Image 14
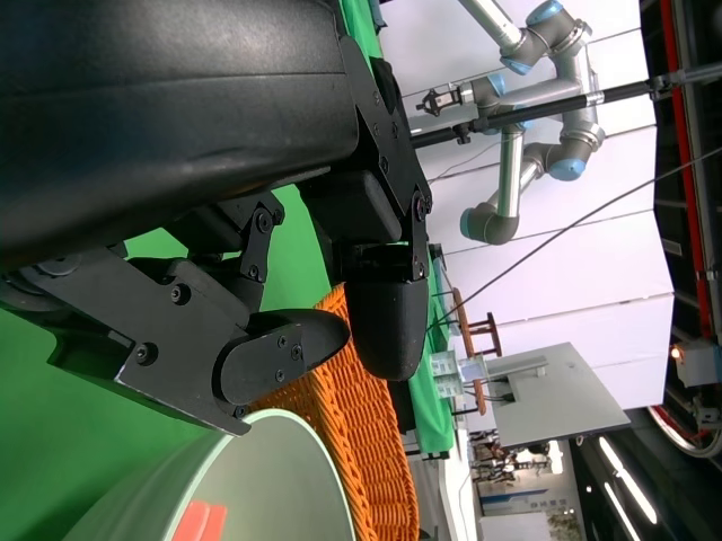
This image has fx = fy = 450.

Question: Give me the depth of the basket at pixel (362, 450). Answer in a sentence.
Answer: The basket at pixel (362, 450) appears at a camera distance of 494 millimeters.

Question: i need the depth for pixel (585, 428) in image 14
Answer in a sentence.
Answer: Pixel (585, 428) in image 14 is at a depth of 1203 millimeters.

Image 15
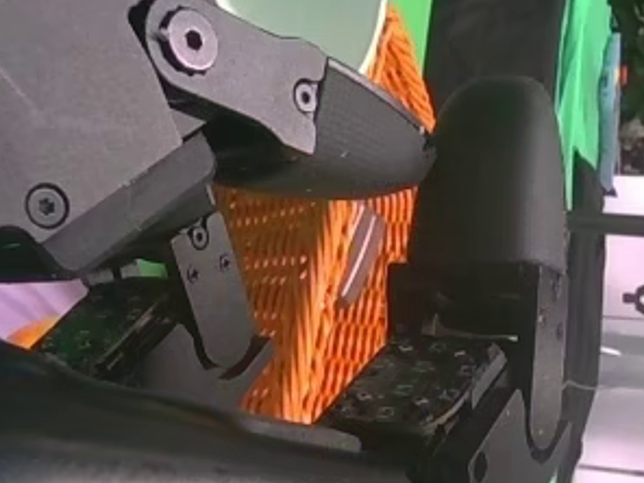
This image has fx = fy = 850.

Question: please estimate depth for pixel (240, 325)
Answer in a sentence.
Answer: Pixel (240, 325) sits 170 millimeters from the camera.

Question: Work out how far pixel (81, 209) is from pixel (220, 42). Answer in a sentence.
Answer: The estimated distance from pixel (220, 42) to pixel (81, 209) is 29 millimeters.

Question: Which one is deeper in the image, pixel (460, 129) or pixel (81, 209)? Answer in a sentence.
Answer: Depth comparison of pixel (81, 209) and pixel (460, 129): the farther is pixel (460, 129).

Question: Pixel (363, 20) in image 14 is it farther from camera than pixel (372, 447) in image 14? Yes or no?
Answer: yes

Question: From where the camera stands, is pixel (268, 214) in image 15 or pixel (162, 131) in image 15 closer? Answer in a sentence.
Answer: Weighing pixel (268, 214) in image 15 against pixel (162, 131) in image 15 for camera distance, the nearer is pixel (162, 131) in image 15.

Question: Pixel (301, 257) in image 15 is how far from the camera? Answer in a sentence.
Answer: Pixel (301, 257) in image 15 appears at a camera distance of 345 millimeters.

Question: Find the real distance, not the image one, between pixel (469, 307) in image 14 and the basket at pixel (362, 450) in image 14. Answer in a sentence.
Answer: In the real scene, pixel (469, 307) in image 14 and the basket at pixel (362, 450) in image 14 are separated by 1685 millimeters, point to point.

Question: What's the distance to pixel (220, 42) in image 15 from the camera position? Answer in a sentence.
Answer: The z-distance from the camera to pixel (220, 42) in image 15 is 113 millimeters.

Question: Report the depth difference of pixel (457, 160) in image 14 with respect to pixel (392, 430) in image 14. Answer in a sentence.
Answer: Along the viewing axis, pixel (457, 160) in image 14 lies beyond pixel (392, 430) in image 14 by 1417 millimeters.

